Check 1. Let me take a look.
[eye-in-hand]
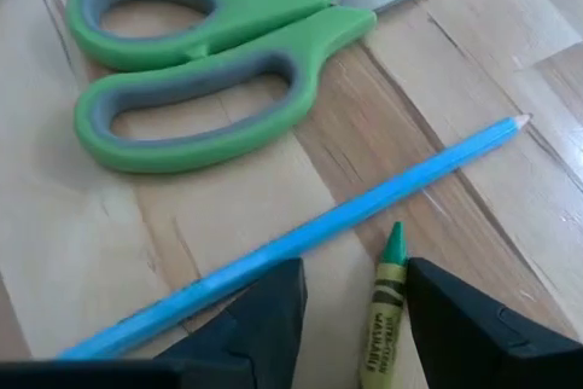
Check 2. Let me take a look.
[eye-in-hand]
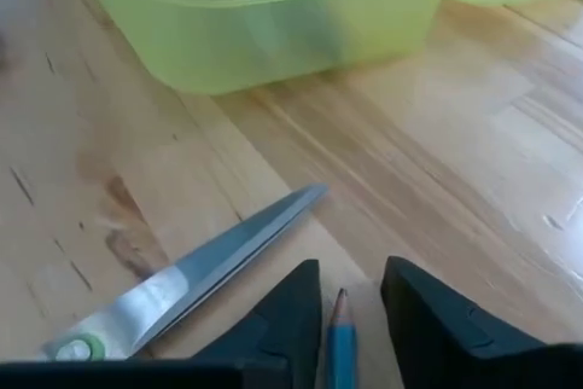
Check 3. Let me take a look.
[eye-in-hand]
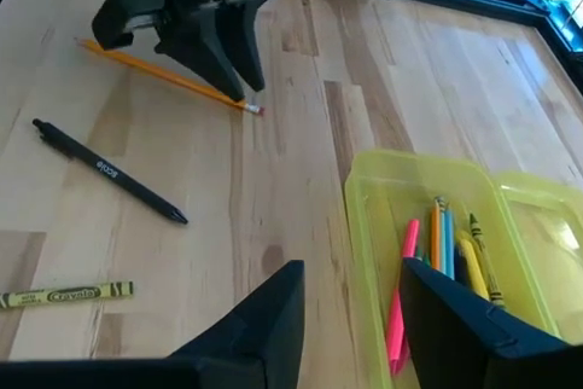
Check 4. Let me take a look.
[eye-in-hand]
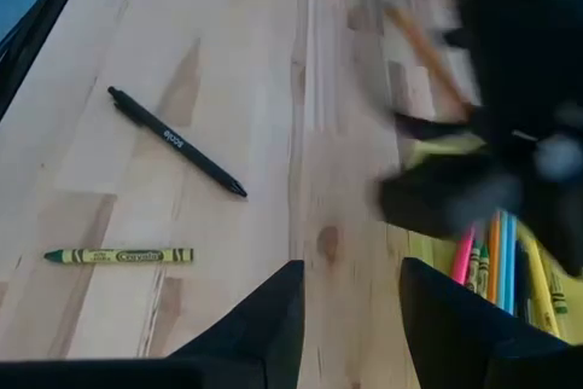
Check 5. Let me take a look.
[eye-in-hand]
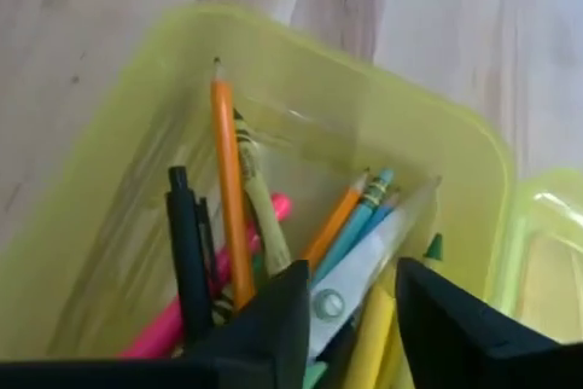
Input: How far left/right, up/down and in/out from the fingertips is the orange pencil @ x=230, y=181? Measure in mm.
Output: left: 39 millimetres, then up: 18 millimetres, then forward: 31 millimetres
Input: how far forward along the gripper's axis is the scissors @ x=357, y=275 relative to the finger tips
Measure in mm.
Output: 29 millimetres
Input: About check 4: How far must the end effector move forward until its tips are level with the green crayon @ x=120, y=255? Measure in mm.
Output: 132 millimetres
